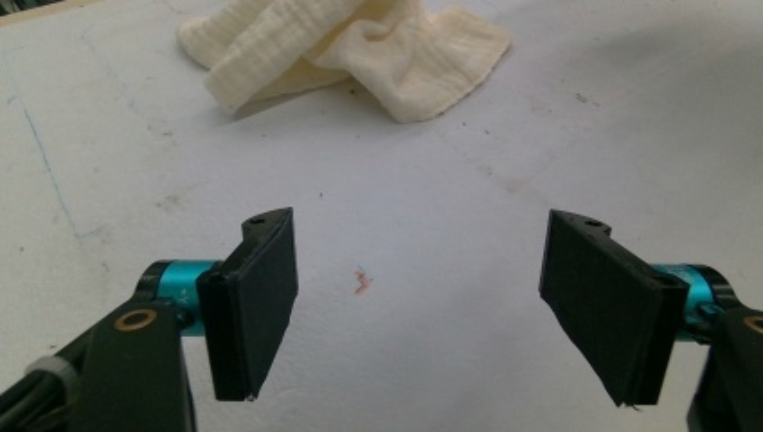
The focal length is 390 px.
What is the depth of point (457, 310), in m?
0.164
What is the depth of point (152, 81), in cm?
26.3
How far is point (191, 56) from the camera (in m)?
0.280
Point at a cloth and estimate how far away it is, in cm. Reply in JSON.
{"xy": [276, 47], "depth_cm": 22.3}
